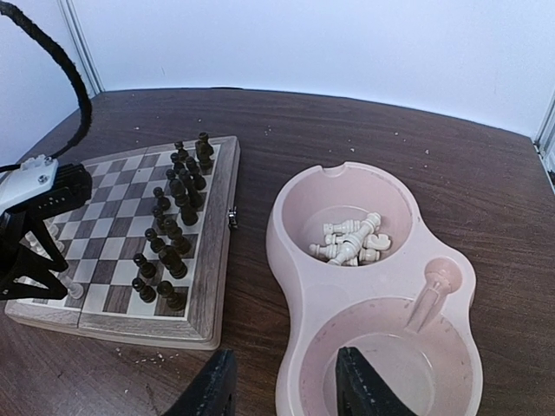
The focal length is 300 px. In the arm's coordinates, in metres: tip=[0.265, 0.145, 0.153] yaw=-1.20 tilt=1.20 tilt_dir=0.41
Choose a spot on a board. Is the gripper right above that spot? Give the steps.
Board: at (101, 234)
Spot straight below the gripper: (302, 397)
Offset right in the image ≈ -0.230 m
Offset up in the image ≈ 0.165 m
Image right, in the arm's axes = (cos(yaw), sin(yaw)) = (cos(-1.20), sin(-1.20)) = (0.362, -0.932)
Image up, in the arm's axes = (-sin(yaw), cos(yaw)) = (0.932, 0.362)
Move = offset right * image right + offset up * image up = -0.230 * (0.362, -0.932) + 0.165 * (0.932, 0.362) = (0.071, 0.274) m
Target = tip + move = (0.265, 0.145) + (0.071, 0.274) = (0.336, 0.419) m
Length of the move = sqrt(0.071^2 + 0.274^2) = 0.283 m
Lined up (within 0.02 m)? 0.283 >= 0.02, so no
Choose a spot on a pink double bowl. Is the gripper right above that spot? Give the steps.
Pink double bowl: at (397, 308)
Spot straight below the gripper: (302, 397)
Offset right in the image ≈ 0.076 m
Offset up in the image ≈ 0.062 m
Image right, in the arm's axes = (cos(yaw), sin(yaw)) = (cos(-1.20), sin(-1.20)) = (0.362, -0.932)
Image up, in the arm's axes = (-sin(yaw), cos(yaw)) = (0.932, 0.362)
Move = offset right * image right + offset up * image up = 0.076 * (0.362, -0.932) + 0.062 * (0.932, 0.362) = (0.085, -0.048) m
Target = tip + move = (0.265, 0.145) + (0.085, -0.048) = (0.350, 0.097) m
Length of the move = sqrt(0.085^2 + (-0.048)^2) = 0.098 m
Lined up (within 0.02 m)? 0.098 >= 0.02, so no
